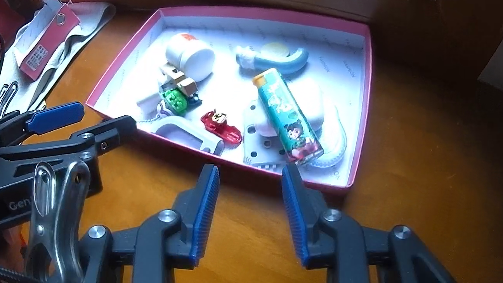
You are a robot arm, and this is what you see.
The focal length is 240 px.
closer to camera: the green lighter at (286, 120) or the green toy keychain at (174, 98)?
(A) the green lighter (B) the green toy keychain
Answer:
(A)
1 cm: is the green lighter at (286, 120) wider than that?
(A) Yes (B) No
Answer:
(A)
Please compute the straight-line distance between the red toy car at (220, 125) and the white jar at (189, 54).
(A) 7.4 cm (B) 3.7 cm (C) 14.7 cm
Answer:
(A)
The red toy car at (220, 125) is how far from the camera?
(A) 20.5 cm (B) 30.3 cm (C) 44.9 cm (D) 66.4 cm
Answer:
(A)
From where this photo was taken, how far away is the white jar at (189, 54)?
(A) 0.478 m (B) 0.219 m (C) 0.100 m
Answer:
(B)
